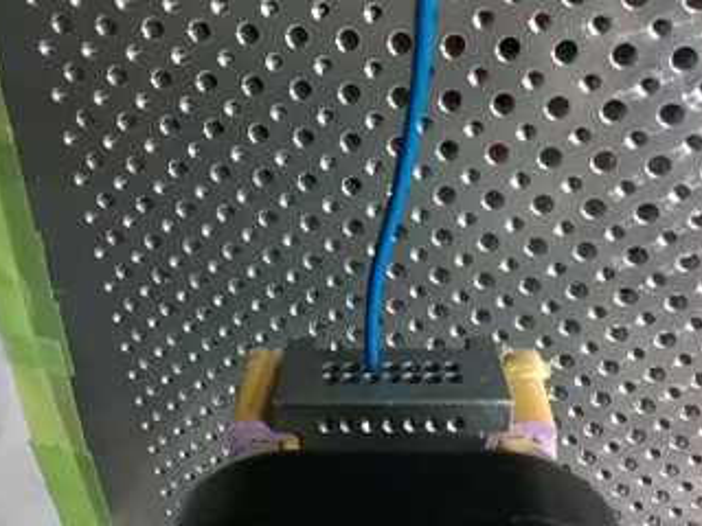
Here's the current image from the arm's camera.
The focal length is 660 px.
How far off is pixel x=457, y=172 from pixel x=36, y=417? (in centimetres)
I'd say 32 cm.

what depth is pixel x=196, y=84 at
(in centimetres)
It's 28 cm away.

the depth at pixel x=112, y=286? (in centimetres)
Somewhere near 35 cm.

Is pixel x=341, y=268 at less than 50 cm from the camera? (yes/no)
Yes

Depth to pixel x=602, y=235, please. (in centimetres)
Pixel x=602, y=235 sits about 27 cm away.

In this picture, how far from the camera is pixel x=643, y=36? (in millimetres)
About 227 mm.

